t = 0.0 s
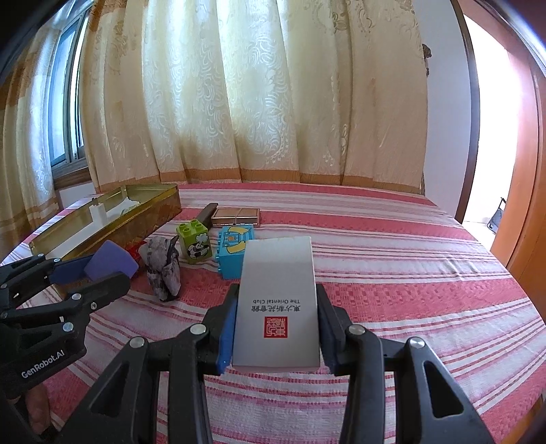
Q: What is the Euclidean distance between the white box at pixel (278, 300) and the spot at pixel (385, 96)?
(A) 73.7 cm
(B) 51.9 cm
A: B
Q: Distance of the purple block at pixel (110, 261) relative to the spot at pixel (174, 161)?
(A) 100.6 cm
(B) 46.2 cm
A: B
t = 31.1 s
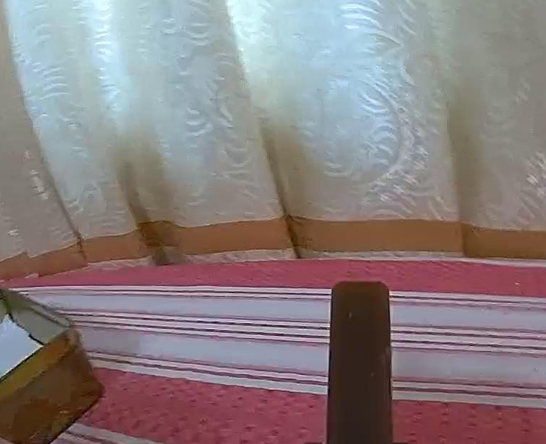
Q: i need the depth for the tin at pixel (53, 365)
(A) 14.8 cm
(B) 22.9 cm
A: B
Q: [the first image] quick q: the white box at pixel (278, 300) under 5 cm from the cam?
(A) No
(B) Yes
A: A
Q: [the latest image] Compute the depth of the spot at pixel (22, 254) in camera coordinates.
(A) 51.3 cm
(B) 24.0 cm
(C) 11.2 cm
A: A
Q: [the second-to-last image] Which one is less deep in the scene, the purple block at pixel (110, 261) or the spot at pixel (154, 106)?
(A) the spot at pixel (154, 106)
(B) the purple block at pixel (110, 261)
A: B
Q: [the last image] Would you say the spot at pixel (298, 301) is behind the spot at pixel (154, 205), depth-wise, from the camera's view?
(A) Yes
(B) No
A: B
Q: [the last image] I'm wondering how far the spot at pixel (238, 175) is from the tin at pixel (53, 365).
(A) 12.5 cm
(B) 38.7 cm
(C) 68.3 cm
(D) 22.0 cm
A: D
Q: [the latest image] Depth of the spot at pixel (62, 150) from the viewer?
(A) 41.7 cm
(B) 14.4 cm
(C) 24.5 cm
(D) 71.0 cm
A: A
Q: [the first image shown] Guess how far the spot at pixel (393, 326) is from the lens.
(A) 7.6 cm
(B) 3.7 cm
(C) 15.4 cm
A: C
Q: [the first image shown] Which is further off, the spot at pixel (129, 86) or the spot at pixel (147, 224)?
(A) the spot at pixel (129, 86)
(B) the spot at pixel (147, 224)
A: A
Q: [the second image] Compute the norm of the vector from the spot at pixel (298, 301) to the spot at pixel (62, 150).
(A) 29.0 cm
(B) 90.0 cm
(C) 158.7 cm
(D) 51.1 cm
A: A
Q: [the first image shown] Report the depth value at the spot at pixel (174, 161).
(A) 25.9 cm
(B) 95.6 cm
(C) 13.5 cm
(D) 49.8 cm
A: D
